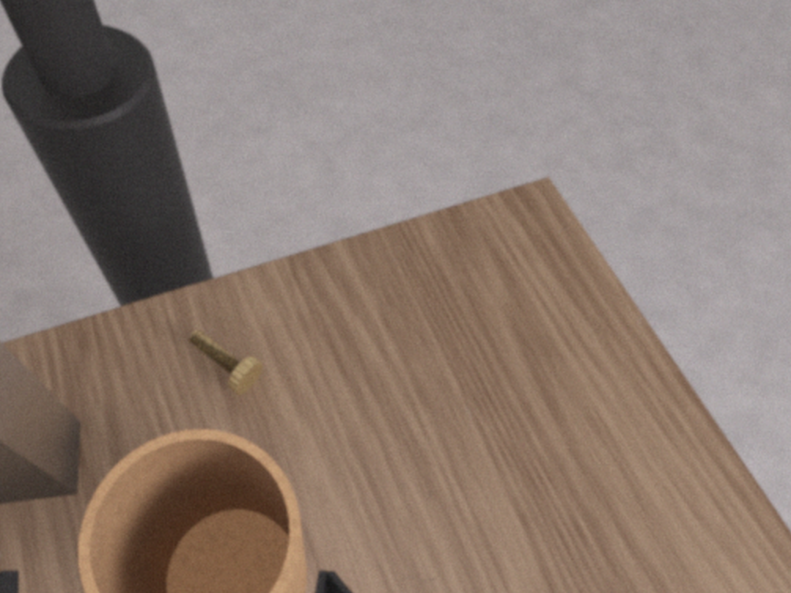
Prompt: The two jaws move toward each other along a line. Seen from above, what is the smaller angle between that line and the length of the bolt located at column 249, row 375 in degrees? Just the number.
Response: 38

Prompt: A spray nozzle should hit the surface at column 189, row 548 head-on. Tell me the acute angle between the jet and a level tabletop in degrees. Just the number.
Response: 89

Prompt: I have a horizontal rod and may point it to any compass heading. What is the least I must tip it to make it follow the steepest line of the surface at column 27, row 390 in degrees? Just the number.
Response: 90

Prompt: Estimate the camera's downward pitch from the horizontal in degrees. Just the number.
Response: 58

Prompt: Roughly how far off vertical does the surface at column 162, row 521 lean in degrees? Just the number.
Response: 0

